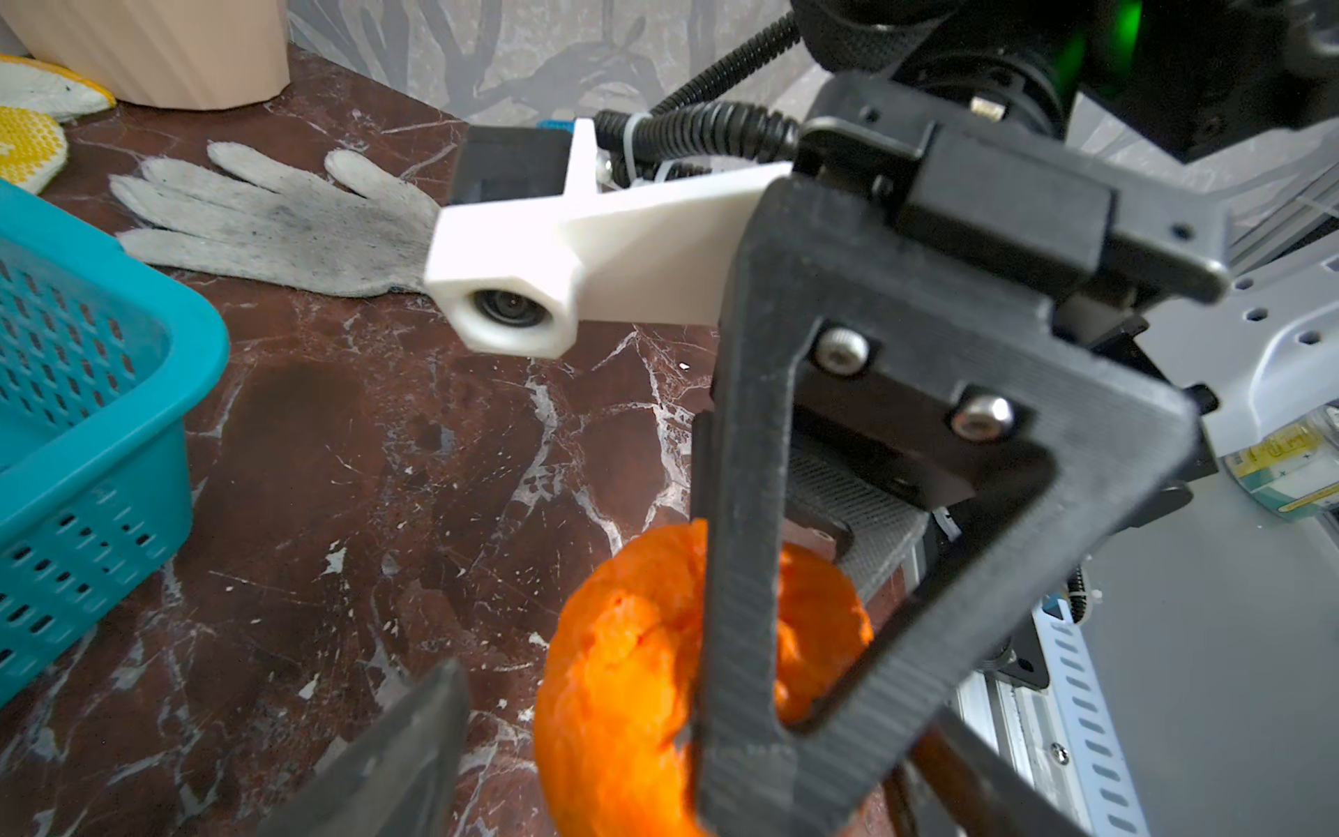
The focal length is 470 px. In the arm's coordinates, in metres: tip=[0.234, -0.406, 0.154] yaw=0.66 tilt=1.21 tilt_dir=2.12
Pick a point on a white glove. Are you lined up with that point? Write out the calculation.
White glove: at (281, 228)
Spot straight below the gripper: (666, 682)
Error right in the image: about -0.233 m
Error up in the image: about 0.271 m
Image right, in the arm's axes = (cos(yaw), sin(yaw)) = (cos(0.66), sin(0.66)) = (0.790, 0.613)
Image up, in the arm's axes = (-sin(yaw), cos(yaw)) = (-0.613, 0.790)
Move = error right * image right + error up * image up = -0.233 * (0.790, 0.613) + 0.271 * (-0.613, 0.790) = (-0.350, 0.071) m
New position = tip + move = (0.234, -0.406) + (-0.350, 0.071) = (-0.116, -0.335) m
Distance to move = sqrt((-0.350)^2 + 0.071^2) = 0.357 m
Lined up (within 0.02 m)? 0.357 >= 0.02, so no
